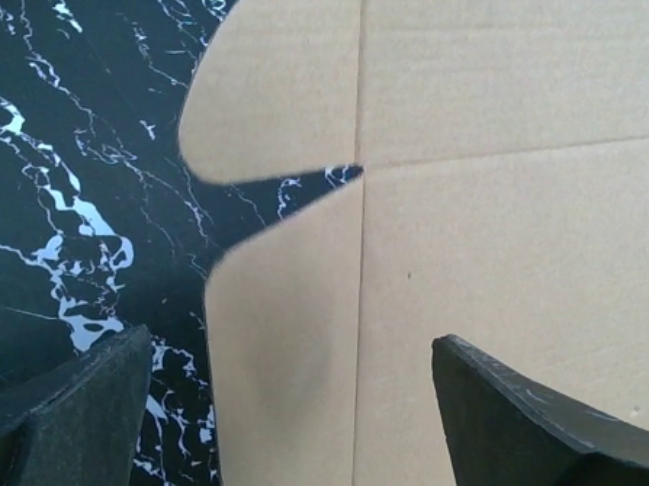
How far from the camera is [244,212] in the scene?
0.381m

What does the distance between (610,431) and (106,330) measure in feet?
0.860

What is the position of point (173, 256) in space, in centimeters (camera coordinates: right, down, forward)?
(-9.1, 0.8, 33.7)

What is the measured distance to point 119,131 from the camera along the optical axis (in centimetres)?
36.2

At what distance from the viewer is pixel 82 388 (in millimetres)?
98

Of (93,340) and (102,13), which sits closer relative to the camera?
(93,340)

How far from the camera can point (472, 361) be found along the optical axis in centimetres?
12.2

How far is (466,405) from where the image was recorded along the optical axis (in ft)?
0.400

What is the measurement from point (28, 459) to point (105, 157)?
29.7 centimetres

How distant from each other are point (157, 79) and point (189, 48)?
0.048m

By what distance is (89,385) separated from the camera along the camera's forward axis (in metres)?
0.101

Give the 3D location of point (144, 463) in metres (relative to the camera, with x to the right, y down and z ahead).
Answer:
(-0.089, 0.109, 0.269)

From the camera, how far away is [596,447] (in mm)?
76

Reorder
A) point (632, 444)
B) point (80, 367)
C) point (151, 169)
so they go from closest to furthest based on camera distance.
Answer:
point (632, 444)
point (80, 367)
point (151, 169)

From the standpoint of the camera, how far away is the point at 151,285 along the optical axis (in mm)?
320

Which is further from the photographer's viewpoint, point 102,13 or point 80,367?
point 102,13

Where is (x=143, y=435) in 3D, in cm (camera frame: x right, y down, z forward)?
(-9.1, 9.7, 27.5)

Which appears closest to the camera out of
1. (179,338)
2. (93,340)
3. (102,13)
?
(93,340)

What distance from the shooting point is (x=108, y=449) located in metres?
0.111

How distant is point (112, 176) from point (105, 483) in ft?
0.867

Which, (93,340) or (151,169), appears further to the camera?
(151,169)

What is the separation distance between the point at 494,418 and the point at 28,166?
11.92 inches
